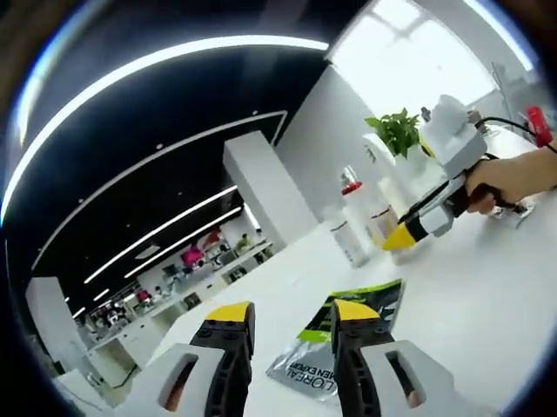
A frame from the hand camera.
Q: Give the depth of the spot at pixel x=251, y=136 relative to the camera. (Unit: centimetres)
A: Approximately 292 centimetres
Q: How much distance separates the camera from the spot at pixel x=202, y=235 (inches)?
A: Approximately 192 inches
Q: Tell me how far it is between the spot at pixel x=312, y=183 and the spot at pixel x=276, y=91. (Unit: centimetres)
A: Approximately 193 centimetres
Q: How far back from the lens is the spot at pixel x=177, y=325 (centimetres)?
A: Approximately 59 centimetres
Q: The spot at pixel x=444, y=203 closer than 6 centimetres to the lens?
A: Nope
